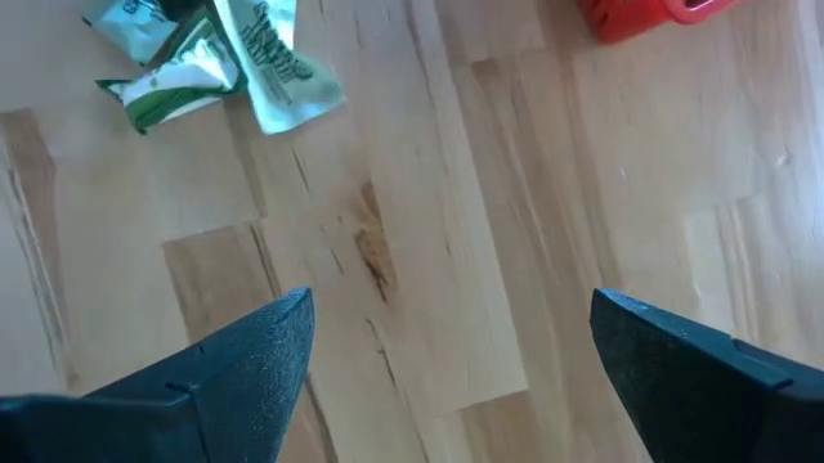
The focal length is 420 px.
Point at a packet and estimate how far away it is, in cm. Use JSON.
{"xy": [198, 76], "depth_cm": 15.9}
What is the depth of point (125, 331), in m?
0.17
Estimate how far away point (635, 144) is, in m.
0.18
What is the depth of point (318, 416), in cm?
17.4
